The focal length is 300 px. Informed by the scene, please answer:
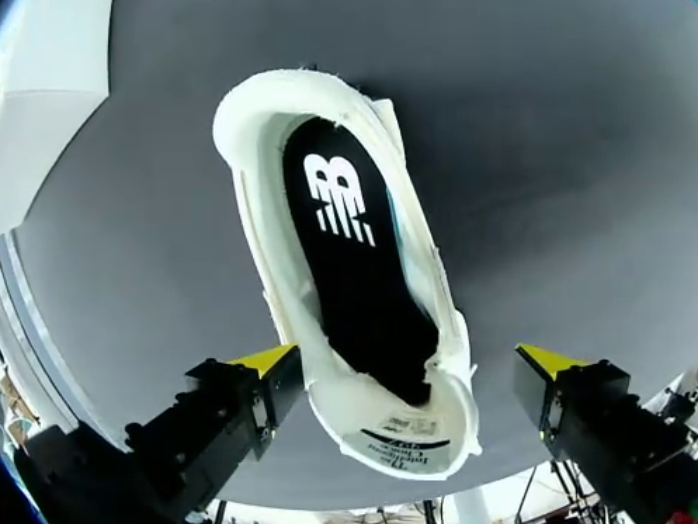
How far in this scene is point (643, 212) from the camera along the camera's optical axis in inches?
6.91

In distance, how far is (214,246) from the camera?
0.225 metres

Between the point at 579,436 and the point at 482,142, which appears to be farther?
the point at 482,142

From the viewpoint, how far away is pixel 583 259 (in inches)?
7.88

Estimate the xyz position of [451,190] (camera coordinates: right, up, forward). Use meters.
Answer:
(0.071, 0.050, 0.192)

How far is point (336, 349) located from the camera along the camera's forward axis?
20.5cm

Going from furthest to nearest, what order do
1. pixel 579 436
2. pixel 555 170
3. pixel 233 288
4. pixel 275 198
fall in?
pixel 233 288 → pixel 555 170 → pixel 275 198 → pixel 579 436

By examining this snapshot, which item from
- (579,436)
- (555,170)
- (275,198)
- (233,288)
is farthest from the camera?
(233,288)

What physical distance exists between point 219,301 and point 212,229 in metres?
0.064

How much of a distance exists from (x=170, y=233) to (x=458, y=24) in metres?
0.281

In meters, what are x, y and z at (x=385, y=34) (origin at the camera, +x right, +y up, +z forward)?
(0.017, 0.154, 0.156)

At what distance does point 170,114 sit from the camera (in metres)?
0.188

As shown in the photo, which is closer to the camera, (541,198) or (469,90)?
(469,90)

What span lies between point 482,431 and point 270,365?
31.4 centimetres

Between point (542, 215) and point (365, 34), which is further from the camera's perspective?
point (542, 215)

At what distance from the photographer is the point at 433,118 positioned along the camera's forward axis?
176 mm

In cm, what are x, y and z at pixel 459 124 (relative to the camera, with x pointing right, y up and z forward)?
(7.3, 9.4, 17.5)

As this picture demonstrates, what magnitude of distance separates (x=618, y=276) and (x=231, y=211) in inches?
14.19

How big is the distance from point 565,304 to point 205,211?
0.323m

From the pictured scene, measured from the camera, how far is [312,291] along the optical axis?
7.44 inches

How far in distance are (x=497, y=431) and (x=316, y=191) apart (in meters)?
0.341

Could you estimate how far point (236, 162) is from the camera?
109 mm

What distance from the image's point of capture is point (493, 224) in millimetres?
198
